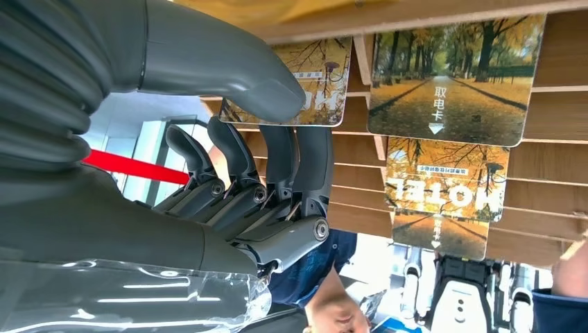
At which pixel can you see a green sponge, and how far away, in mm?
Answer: This photo doesn't show any green sponge.
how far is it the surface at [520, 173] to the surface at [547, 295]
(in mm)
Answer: 830 mm
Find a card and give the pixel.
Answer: [320, 83]
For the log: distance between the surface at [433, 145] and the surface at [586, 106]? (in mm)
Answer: 53 mm
